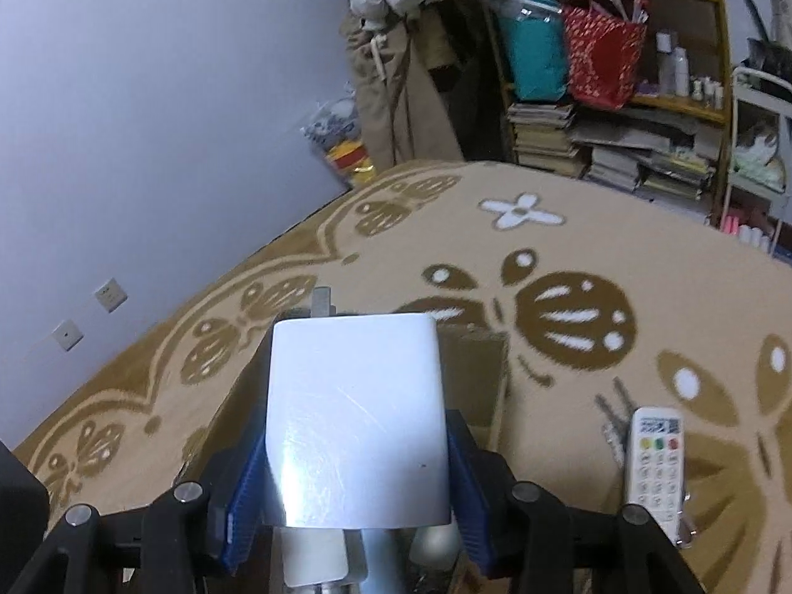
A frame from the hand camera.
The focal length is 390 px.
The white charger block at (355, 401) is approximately 0.048 m in width.
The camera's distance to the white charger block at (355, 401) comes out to 0.103 m.
